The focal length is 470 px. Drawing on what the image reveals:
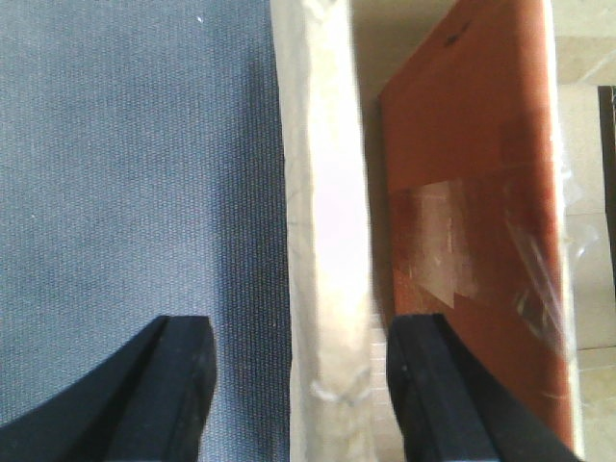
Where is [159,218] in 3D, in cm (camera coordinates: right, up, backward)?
(-7.3, -0.5, -25.2)

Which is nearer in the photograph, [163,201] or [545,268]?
[545,268]

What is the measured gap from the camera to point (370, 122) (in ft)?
0.828

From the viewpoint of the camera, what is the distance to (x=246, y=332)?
25.1cm

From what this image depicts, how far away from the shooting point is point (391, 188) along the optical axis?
0.239 metres

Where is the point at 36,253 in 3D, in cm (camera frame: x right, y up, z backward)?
(-13.6, -2.3, -24.9)

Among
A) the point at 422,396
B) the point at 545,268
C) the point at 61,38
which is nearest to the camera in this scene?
the point at 422,396

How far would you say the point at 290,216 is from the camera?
0.109m

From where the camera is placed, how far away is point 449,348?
3.65 inches

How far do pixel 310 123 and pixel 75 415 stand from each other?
0.062m

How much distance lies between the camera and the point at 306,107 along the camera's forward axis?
9.1 centimetres

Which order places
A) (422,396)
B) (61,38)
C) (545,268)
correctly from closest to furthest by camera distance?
(422,396)
(545,268)
(61,38)

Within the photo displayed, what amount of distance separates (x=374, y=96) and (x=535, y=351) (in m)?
0.173

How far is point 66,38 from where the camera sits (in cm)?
25.3

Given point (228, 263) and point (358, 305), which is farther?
point (228, 263)

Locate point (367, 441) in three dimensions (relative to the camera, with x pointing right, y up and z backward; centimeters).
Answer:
(1.3, -4.4, -9.1)

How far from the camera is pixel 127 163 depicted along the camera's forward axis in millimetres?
252

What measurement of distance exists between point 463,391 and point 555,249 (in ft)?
0.124

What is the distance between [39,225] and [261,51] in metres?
0.148

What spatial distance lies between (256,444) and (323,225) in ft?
0.653

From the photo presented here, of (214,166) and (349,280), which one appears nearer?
(349,280)

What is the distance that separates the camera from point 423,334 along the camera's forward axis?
3.80 inches

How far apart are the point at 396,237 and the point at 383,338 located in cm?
5.7
